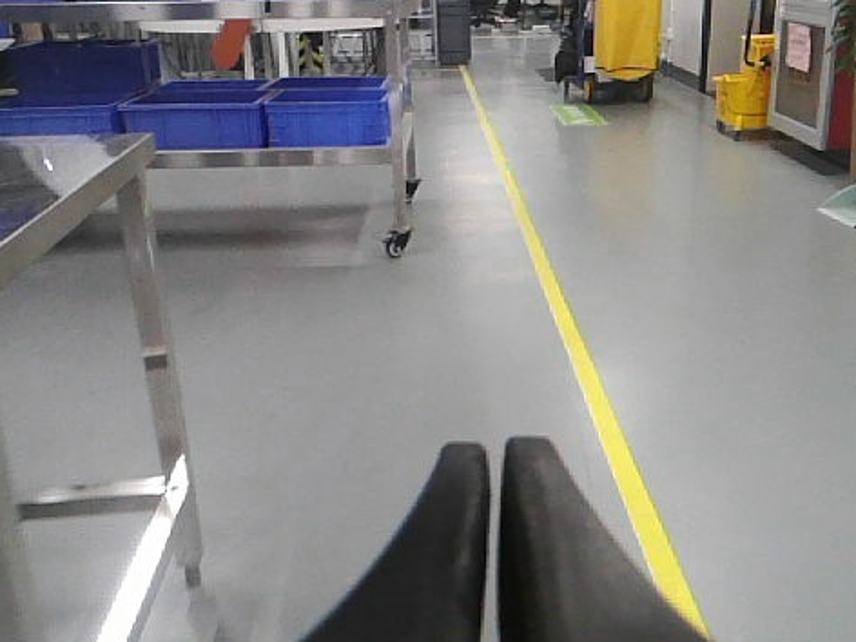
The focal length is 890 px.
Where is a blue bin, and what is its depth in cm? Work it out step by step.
Pixel: (305, 116)
Edge pixels: (267, 117), (389, 117)
Size in pixels = 389 − 267 = 122 px
True size ≈ 41.3 cm
Distance = focal length × true size / size in pixels = 890 × 41.3 / 122 = 301.3 cm
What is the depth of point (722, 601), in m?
1.480
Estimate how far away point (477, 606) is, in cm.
8.1
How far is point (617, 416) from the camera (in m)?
2.061
